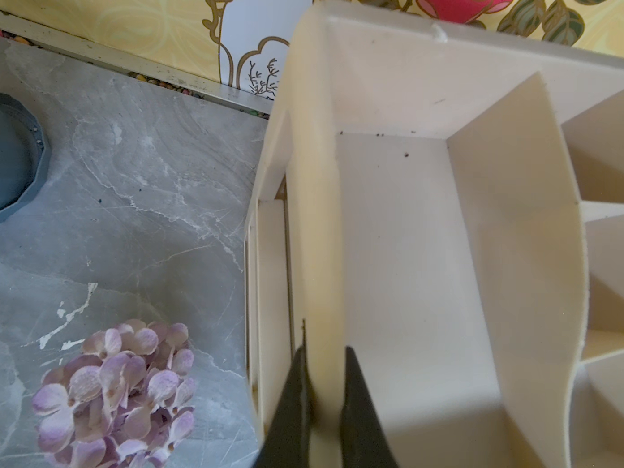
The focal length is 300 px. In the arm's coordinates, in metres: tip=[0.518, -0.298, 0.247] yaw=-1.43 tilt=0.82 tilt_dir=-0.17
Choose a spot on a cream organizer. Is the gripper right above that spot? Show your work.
Cream organizer: pixel (419, 265)
Going straight down, the gripper lands at: (246, 316)
Offset right in the picture ≈ 0.078 m
Offset up in the picture ≈ 0.034 m
Picture right, in the arm's axes = (cos(yaw), sin(yaw)) = (cos(-1.43), sin(-1.43)) = (0.140, -0.990)
Picture up, in the arm's axes = (-sin(yaw), cos(yaw)) = (0.990, 0.140)
Move = offset right × picture right + offset up × picture up = 0.078 × (0.140, -0.990) + 0.034 × (0.990, 0.140) = (0.045, -0.072) m
Target = tip + move = (0.518, -0.298) + (0.045, -0.072) = (0.563, -0.370) m
Distance to move = √(0.045² + (-0.072)²) = 0.085 m
Lined up (within 0.02 m)? 0.085 ≥ 0.02, so no
